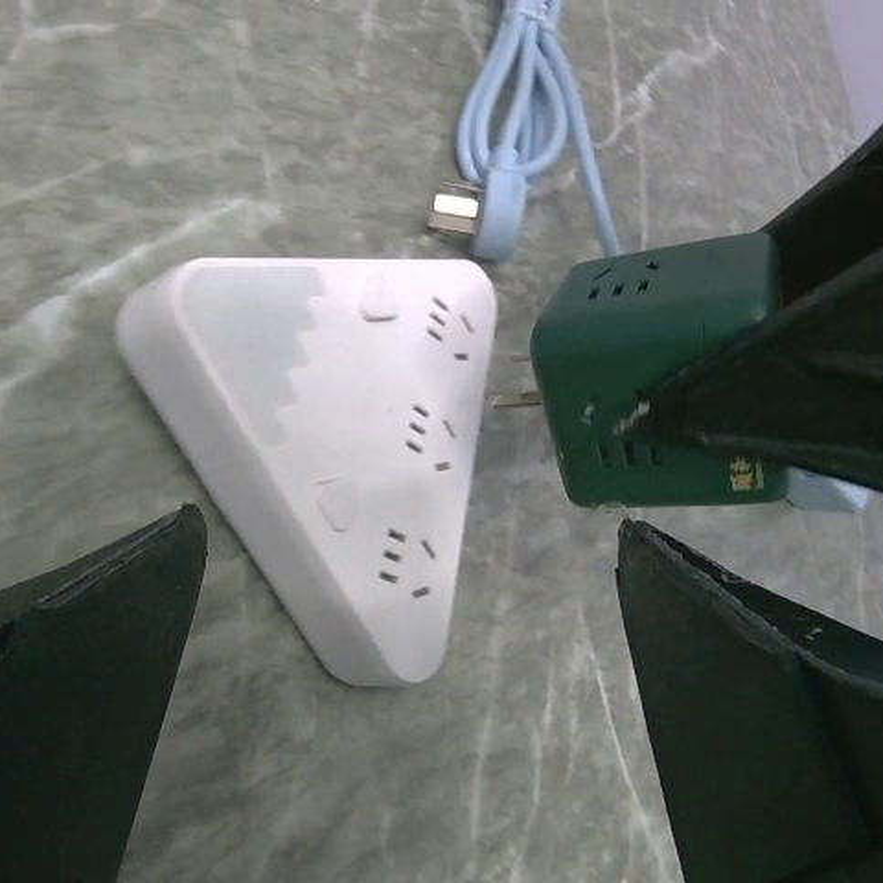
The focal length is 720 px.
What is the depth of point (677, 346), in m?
0.161
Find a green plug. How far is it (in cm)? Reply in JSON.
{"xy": [630, 321], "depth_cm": 16.7}
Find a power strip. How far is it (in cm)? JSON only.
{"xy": [315, 387], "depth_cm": 19.9}
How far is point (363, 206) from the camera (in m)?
0.283
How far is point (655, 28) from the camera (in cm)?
47.3
